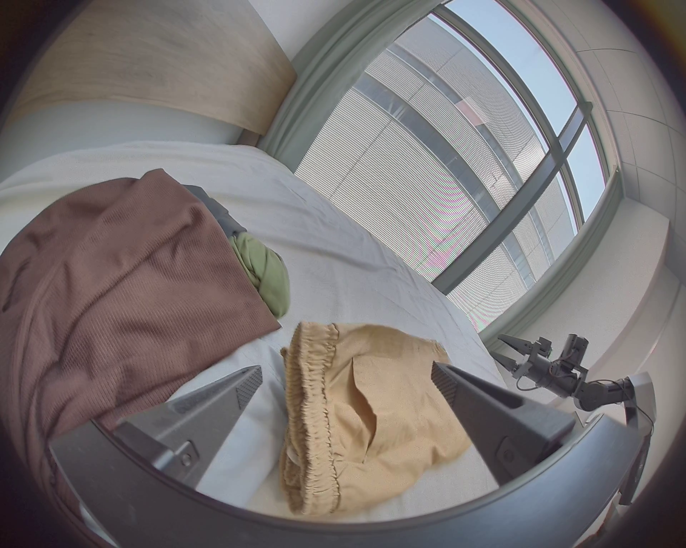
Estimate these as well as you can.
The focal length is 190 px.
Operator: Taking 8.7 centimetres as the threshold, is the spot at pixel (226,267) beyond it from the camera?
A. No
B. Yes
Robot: B
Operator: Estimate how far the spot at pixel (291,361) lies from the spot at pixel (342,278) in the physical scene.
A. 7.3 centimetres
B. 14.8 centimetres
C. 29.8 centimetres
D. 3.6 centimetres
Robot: C
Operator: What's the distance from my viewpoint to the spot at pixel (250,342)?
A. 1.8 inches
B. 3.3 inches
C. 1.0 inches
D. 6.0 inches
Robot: D
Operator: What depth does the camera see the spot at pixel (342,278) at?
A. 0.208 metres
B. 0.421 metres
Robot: B
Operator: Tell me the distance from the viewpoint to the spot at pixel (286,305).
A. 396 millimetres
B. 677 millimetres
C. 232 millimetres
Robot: C
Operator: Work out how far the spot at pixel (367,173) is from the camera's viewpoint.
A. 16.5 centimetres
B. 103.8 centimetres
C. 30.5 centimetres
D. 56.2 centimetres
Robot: B
